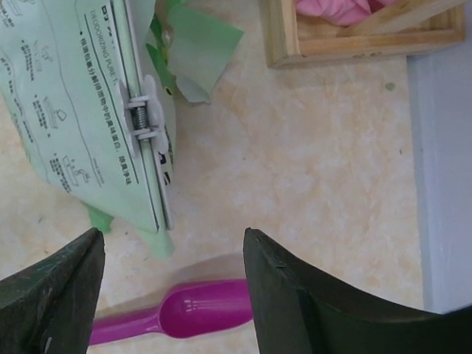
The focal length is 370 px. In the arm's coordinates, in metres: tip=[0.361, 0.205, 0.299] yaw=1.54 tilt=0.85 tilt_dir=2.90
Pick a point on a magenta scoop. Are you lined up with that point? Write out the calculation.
Magenta scoop: pixel (201, 308)
Where the gripper would land, going straight down: (140, 209)
Gap right in the picture: about 0.088 m
Gap up in the picture: about -0.130 m
Picture right, in the arm's axes = (cos(yaw), sin(yaw)) = (cos(1.54), sin(1.54)) = (0.031, 1.000)
Picture up, in the arm's axes = (-sin(yaw), cos(yaw)) = (-1.000, 0.031)
Move = gap right * picture right + gap up * picture up = 0.088 * (0.031, 1.000) + (-0.130) * (-1.000, 0.031) = (0.133, 0.084) m
Goal = tip + move = (0.361, 0.205) + (0.133, 0.084) = (0.494, 0.289) m
Length of the move = sqrt(0.133^2 + 0.084^2) = 0.157 m
Lined up (within 0.02 m)? 0.157 >= 0.02, so no
